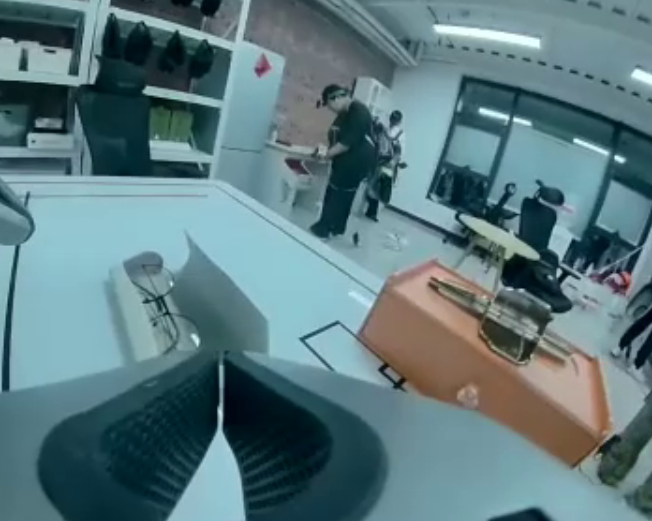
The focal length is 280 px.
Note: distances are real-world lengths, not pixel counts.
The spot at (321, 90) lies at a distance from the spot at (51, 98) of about 3.1 m.
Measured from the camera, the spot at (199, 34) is 1.3 m away.
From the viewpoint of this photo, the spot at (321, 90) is 3.4 m away.
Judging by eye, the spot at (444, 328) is 0.3 m from the camera.
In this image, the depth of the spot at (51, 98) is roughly 1.1 m.
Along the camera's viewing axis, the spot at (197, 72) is 1.4 m out.
